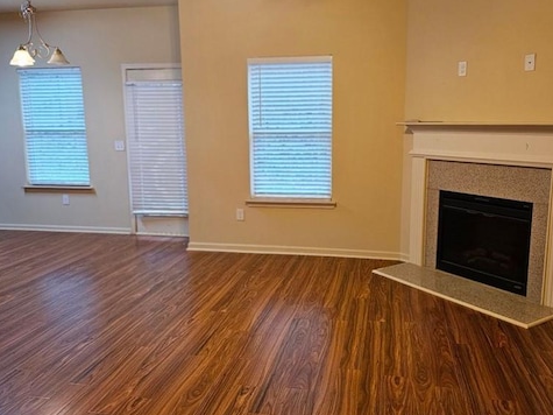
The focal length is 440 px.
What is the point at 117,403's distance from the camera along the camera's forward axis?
7.36 feet

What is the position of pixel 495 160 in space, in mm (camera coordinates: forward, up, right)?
(3400, 374, 1731)

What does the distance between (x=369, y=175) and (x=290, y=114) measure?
1019mm

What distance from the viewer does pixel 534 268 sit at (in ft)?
10.7

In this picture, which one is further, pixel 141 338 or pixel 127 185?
pixel 127 185

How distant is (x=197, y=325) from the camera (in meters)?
3.07

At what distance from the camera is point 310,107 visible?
4438 mm

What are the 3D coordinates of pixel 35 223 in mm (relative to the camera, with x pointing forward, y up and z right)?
(5943, -203, -3178)

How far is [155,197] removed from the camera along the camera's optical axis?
5.46 meters

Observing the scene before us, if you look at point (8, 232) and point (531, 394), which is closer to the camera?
point (531, 394)

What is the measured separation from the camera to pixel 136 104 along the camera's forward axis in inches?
209

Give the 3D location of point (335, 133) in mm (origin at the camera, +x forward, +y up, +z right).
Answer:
(4383, 745, 599)

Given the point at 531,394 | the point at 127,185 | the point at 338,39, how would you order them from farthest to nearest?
1. the point at 127,185
2. the point at 338,39
3. the point at 531,394

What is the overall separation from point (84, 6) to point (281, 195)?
319 centimetres

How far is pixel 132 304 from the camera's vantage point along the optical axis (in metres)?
3.46

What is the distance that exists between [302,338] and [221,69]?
2.92m

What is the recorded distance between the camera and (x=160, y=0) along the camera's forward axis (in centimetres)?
485

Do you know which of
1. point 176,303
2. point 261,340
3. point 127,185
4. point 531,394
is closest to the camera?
point 531,394

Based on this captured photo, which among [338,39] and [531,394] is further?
[338,39]

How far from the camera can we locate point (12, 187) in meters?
5.92

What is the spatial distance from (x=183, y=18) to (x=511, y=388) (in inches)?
168

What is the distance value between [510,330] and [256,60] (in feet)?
10.8

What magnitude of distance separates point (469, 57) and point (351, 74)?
110 centimetres
